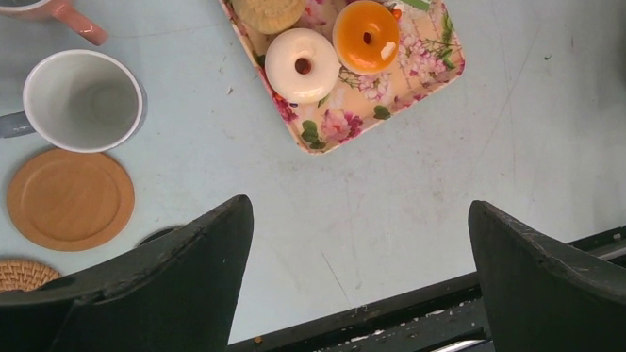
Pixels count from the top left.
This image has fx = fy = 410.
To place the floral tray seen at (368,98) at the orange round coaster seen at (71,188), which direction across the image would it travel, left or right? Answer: Left
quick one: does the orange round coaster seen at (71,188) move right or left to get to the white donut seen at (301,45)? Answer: Right
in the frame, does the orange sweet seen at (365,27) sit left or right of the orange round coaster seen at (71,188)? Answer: Right
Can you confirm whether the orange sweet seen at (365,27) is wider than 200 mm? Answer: No
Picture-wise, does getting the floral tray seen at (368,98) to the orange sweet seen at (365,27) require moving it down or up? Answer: Up
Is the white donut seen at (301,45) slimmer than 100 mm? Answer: Yes
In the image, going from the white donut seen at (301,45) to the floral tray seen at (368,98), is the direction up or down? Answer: Down
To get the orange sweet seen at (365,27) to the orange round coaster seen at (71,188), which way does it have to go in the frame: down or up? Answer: Down
